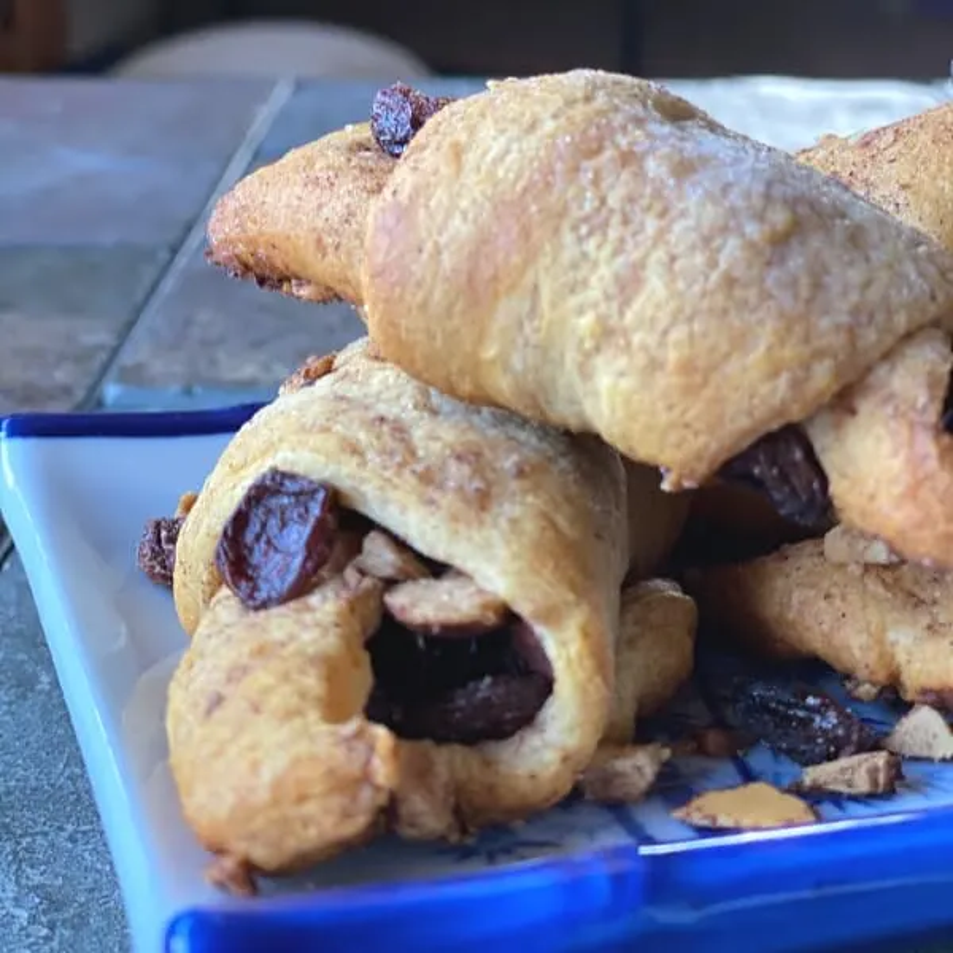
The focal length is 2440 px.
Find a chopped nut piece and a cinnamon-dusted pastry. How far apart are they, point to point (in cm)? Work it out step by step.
Chopped nut piece: at (745, 809), depth ≈ 26.3 cm
Cinnamon-dusted pastry: at (391, 618), depth ≈ 26.7 cm
Difference across the image ≈ 4.3 cm
Depth difference = 26.7 − 26.3 = 0.4 cm
Total distance = √(difference across the image² + depth difference²) = √(4.3² + 0.4²) = 4.3 cm
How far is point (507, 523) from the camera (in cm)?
26.8
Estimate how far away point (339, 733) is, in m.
0.250
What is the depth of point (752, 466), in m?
0.260
